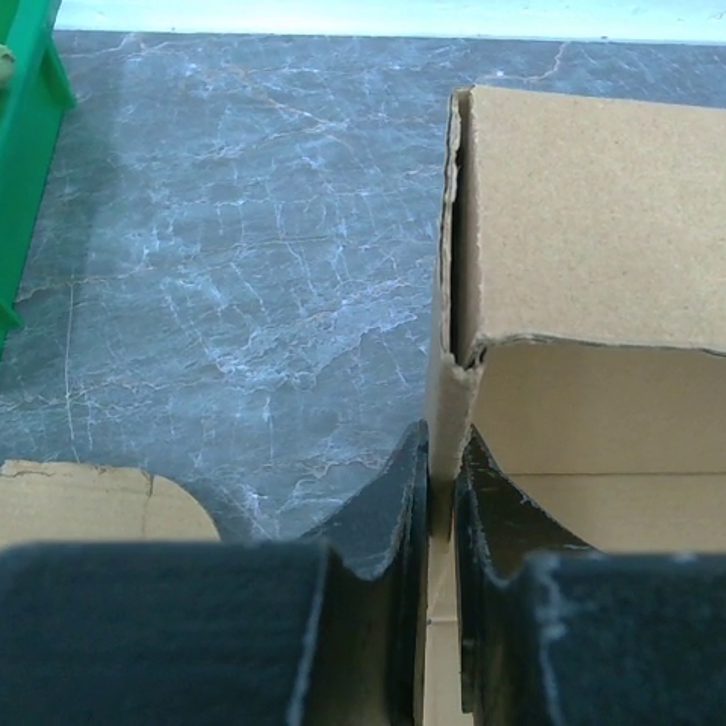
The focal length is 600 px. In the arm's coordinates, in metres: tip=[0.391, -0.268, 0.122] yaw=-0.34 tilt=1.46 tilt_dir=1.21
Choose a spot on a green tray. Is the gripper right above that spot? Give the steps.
Green tray: at (5, 167)
Going straight down, the gripper lands at: (443, 441)
Offset right in the picture ~ -0.179 m
Offset up in the picture ~ 0.141 m
Picture right, in the arm's axes = (cos(yaw), sin(yaw)) = (cos(-0.34), sin(-0.34)) = (0.943, -0.333)
Picture up, in the arm's axes = (-sin(yaw), cos(yaw)) = (0.333, 0.943)
Move = offset right * picture right + offset up * picture up = -0.179 * (0.943, -0.333) + 0.141 * (0.333, 0.943) = (-0.122, 0.193) m
Goal = tip + move = (0.391, -0.268) + (-0.122, 0.193) = (0.269, -0.075) m
Distance to move = sqrt((-0.122)**2 + 0.193**2) = 0.228 m
Lined up (within 0.02 m)? 0.228 >= 0.02, so no
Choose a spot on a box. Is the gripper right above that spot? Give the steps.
Box: at (679, 306)
Going straight down, the gripper lands at: (443, 441)
Offset right in the picture ~ 0.026 m
Offset up in the picture ~ -0.011 m, after correcting for the viewing angle (in raw pixels, the point is above the landing spot)
Picture right, in the arm's axes = (cos(yaw), sin(yaw)) = (cos(-0.34), sin(-0.34)) = (0.943, -0.333)
Picture up, in the arm's axes = (-sin(yaw), cos(yaw)) = (0.333, 0.943)
Move = offset right * picture right + offset up * picture up = 0.026 * (0.943, -0.333) + (-0.011) * (0.333, 0.943) = (0.021, -0.019) m
Goal = tip + move = (0.391, -0.268) + (0.021, -0.019) = (0.412, -0.287) m
Distance to move = sqrt(0.021**2 + (-0.019)**2) = 0.028 m
Lined up (within 0.02 m)? 0.028 >= 0.02, so no
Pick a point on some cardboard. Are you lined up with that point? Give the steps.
Cardboard: at (17, 502)
Going straight down, the gripper lands at: (443, 441)
Offset right in the picture ~ -0.141 m
Offset up in the picture ~ 0.009 m, after correcting for the viewing angle (in raw pixels, the point is below the landing spot)
Picture right, in the arm's axes = (cos(yaw), sin(yaw)) = (cos(-0.34), sin(-0.34)) = (0.943, -0.333)
Picture up, in the arm's axes = (-sin(yaw), cos(yaw)) = (0.333, 0.943)
Move = offset right * picture right + offset up * picture up = -0.141 * (0.943, -0.333) + 0.009 * (0.333, 0.943) = (-0.130, 0.055) m
Goal = tip + move = (0.391, -0.268) + (-0.130, 0.055) = (0.261, -0.213) m
Distance to move = sqrt((-0.130)**2 + 0.055**2) = 0.141 m
Lined up (within 0.02 m)? 0.141 >= 0.02, so no
